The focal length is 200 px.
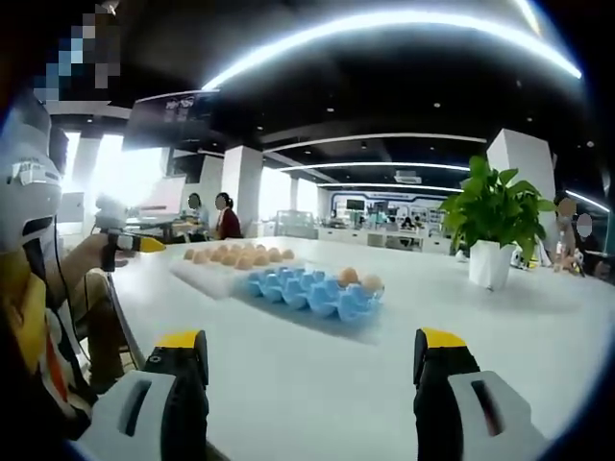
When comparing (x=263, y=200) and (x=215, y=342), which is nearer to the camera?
(x=215, y=342)

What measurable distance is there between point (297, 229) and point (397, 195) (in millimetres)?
4017

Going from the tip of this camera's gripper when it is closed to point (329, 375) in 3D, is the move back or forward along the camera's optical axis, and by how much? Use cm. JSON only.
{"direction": "forward", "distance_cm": 3.8}

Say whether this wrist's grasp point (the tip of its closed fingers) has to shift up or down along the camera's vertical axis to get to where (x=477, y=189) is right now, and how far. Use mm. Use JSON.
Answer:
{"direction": "up", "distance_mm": 176}

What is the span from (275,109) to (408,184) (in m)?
4.165

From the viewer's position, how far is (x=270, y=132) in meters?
3.611

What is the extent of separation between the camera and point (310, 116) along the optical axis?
9.879ft

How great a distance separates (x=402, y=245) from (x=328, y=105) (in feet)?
10.264

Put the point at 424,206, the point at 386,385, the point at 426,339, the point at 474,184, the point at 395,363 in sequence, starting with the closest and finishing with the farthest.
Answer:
the point at 426,339 < the point at 386,385 < the point at 395,363 < the point at 474,184 < the point at 424,206

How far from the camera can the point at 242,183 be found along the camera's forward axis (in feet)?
14.161

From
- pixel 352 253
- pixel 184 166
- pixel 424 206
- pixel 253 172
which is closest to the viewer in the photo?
pixel 352 253

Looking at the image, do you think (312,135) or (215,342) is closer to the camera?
(215,342)

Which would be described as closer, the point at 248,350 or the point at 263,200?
the point at 248,350

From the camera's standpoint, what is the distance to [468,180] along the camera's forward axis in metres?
0.394

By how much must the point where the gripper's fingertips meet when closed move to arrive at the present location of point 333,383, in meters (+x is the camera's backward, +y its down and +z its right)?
(-0.025, 0.082, 0.009)

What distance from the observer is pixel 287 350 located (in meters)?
0.205

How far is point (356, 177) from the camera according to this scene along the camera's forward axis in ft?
17.888

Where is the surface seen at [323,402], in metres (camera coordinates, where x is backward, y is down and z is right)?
(-0.128, 0.140, 0.009)

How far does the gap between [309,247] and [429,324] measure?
805 mm

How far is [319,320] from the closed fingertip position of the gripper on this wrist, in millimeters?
171

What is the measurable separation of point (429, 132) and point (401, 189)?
99.32 inches

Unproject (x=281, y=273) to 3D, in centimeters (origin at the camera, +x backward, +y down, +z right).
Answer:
(-39.4, 7.2, -6.2)

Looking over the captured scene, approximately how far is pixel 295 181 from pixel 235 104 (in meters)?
3.082

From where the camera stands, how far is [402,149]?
3.874 metres

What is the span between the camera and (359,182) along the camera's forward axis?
5.651 m

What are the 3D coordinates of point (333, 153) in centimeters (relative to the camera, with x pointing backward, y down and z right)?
(-469.0, -207.3, 52.3)

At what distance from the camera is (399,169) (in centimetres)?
502.8
